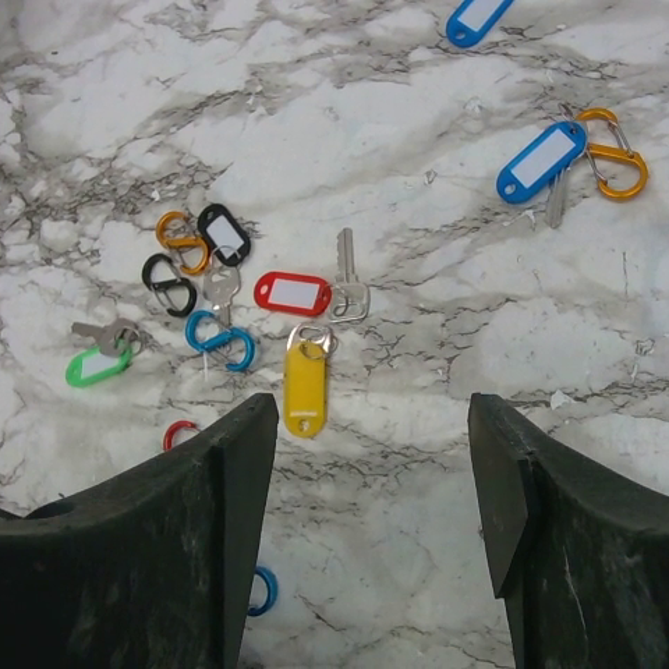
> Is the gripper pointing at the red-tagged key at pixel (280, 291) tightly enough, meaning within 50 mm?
No.
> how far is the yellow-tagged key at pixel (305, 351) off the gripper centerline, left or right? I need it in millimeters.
Left: 39 mm.
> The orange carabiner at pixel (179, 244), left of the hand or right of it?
Left.
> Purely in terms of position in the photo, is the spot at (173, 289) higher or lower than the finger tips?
Higher.
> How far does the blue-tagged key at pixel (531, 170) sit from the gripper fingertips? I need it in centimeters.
16.9 cm.
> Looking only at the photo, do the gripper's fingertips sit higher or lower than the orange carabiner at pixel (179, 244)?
Lower.
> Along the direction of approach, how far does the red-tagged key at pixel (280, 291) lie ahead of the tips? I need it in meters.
0.131 m.
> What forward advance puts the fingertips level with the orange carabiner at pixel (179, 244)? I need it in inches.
6.9 in.
